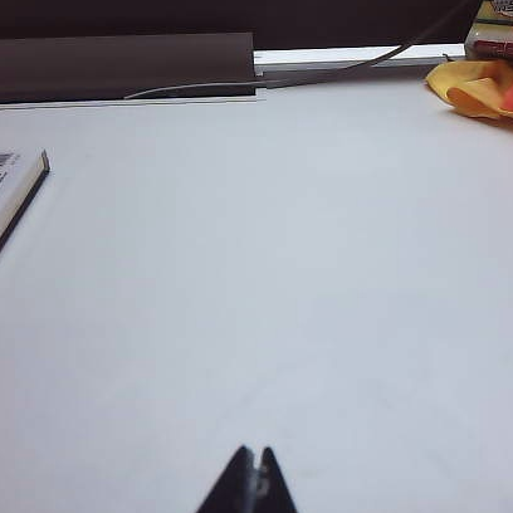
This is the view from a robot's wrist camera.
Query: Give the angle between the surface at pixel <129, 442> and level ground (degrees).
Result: ~0 deg
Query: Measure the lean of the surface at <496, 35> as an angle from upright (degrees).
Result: ~33 deg
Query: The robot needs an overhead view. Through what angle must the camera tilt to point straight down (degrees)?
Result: ~56 deg
